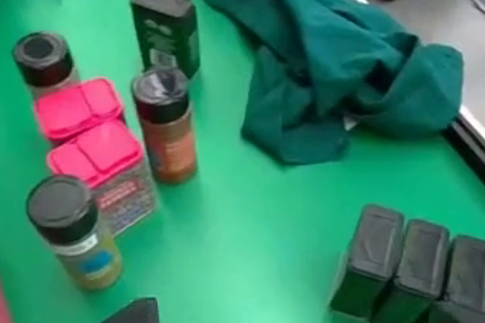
- width of the dark-lidded jar located at column 63, row 208 in scene (cm): 4.1
- the brown jar located at column 161, row 97 - width (cm): 4.0
- the pink block located at column 83, row 104 length estimate (cm): 6.4
- viewer distance to the dark green cloth (cm): 45.9
